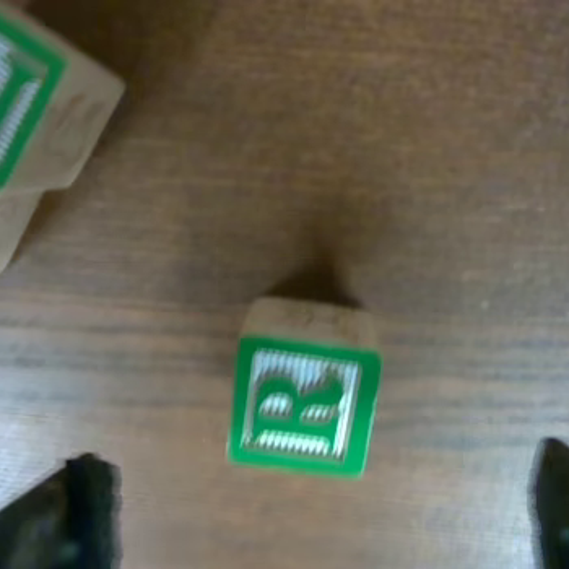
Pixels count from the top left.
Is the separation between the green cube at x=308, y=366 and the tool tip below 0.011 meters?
no
